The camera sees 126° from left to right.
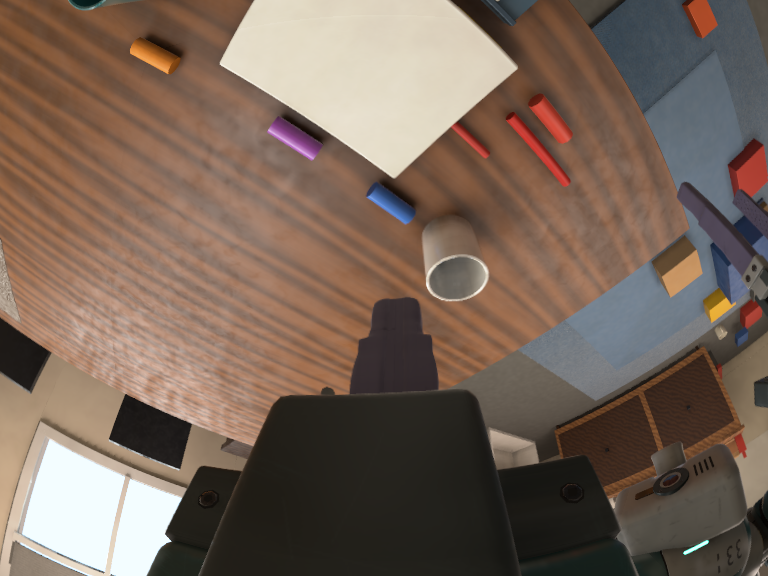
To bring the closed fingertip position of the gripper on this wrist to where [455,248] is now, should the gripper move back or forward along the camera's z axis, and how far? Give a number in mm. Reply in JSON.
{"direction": "forward", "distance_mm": 272}

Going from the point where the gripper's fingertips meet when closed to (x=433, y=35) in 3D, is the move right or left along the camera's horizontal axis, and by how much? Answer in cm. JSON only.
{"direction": "right", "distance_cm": 4.6}

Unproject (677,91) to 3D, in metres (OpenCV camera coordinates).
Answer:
(1.142, -0.765, 0.853)

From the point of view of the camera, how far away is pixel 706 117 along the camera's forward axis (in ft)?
2.927

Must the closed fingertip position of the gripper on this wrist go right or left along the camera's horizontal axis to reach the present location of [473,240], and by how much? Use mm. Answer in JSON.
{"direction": "right", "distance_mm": 117}

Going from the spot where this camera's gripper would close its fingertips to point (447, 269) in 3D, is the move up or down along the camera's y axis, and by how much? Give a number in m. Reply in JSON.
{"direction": "up", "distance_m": 0.041}

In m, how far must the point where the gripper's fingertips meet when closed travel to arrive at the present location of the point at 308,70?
0.327

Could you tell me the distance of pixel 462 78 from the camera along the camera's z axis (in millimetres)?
336

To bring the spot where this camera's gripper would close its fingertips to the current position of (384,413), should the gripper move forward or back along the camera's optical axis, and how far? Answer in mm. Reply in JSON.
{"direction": "back", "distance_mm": 123}

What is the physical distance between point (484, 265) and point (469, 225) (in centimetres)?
8.5

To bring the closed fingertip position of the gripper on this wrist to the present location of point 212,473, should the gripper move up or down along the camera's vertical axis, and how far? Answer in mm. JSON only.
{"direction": "down", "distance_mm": 26}

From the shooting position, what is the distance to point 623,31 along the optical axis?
75.4cm

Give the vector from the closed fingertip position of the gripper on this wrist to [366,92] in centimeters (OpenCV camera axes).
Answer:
(-2.7, -23.9, 19.2)

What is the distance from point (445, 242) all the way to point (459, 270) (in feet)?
0.276

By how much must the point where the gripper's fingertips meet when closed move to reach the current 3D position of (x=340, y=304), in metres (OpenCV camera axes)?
(-0.087, 0.018, 0.475)

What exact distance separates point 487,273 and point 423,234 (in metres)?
0.119

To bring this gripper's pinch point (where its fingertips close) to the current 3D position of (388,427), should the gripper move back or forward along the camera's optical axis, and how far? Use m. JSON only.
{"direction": "back", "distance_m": 0.126}

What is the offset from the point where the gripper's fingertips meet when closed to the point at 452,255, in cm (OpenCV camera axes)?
(8.0, -5.3, 26.4)

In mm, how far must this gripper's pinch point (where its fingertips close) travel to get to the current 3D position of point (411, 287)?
446

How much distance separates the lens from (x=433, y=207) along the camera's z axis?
1.629 feet
